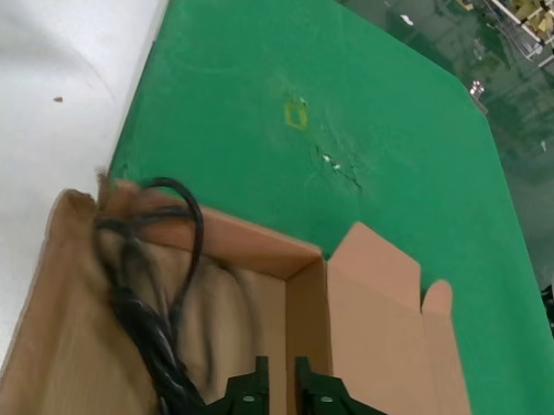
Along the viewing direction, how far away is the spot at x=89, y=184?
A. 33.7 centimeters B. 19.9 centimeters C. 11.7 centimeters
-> A. 33.7 centimeters
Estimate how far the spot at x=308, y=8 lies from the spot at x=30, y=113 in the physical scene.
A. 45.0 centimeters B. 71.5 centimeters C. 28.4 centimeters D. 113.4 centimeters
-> A. 45.0 centimeters
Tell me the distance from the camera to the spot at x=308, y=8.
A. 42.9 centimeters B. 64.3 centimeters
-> B. 64.3 centimeters
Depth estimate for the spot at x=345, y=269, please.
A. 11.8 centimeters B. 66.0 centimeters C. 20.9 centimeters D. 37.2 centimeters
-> D. 37.2 centimeters
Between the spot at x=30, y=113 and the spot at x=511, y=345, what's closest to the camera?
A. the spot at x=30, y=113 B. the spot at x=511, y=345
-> A. the spot at x=30, y=113
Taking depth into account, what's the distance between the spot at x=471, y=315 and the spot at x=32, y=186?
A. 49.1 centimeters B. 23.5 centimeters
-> A. 49.1 centimeters
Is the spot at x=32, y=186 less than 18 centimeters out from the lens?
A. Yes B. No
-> B. No
